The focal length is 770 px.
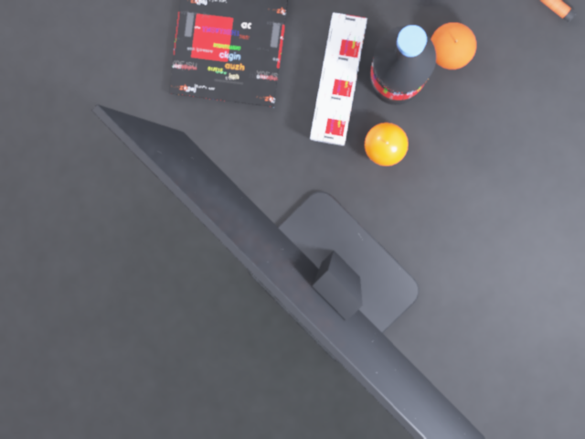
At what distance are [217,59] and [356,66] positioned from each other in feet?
0.676

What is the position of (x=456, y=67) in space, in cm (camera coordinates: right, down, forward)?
(23.0, -21.3, 107.5)

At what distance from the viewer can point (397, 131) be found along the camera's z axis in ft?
3.526

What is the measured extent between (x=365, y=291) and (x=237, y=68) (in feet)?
1.239

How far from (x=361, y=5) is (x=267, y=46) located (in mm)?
149

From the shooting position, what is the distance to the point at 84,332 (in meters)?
1.172

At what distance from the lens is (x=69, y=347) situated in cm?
117.4

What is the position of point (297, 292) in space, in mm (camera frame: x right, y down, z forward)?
(5, 72, 758)

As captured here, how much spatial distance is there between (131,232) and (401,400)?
56.4 centimetres

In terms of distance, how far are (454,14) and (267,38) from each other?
273mm

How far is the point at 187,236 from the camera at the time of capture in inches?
45.38

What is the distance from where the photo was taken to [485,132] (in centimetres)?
111.2

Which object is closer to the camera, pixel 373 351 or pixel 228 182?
pixel 373 351

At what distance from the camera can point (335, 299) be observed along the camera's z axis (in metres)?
0.858

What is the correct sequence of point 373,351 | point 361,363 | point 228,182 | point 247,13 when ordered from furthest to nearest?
point 247,13 > point 228,182 > point 373,351 > point 361,363

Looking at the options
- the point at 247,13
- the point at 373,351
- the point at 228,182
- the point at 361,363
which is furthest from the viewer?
the point at 247,13

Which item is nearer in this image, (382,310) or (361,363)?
(361,363)

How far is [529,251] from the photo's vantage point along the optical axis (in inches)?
43.88

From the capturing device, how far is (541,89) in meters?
1.103

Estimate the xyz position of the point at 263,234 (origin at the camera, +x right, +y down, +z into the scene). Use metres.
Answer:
(-0.033, 0.017, 0.887)

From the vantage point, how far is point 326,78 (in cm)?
108.8

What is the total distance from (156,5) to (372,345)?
23.91 inches
